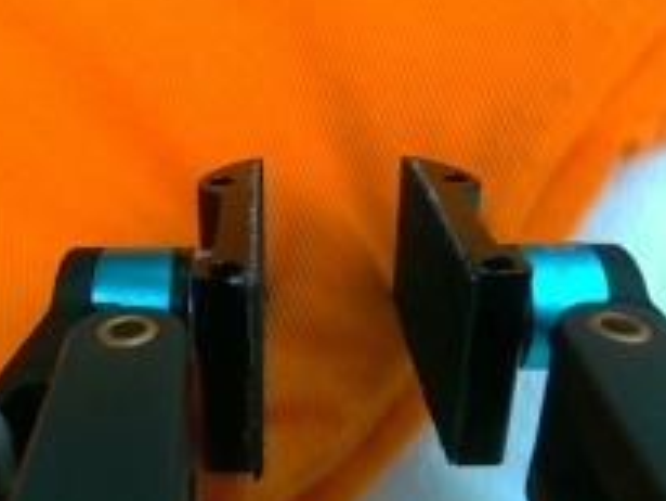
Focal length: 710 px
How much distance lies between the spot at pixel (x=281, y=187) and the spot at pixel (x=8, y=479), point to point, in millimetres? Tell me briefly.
They're about 62 mm apart.
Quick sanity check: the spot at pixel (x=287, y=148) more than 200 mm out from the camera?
no
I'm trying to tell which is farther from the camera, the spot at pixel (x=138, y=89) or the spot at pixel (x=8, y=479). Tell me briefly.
The spot at pixel (x=138, y=89) is further away.
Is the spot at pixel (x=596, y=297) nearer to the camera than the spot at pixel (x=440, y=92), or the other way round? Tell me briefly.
Looks like the spot at pixel (x=596, y=297).
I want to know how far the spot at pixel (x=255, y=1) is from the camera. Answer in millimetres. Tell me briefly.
131 mm, roughly.
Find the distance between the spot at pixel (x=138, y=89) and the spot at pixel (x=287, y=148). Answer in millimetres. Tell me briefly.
It comes to 29 mm.
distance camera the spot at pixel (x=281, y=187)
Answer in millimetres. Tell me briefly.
It's roughly 113 mm from the lens.
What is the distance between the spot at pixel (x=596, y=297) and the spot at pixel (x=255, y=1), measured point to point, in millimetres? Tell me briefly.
Roughly 84 mm.
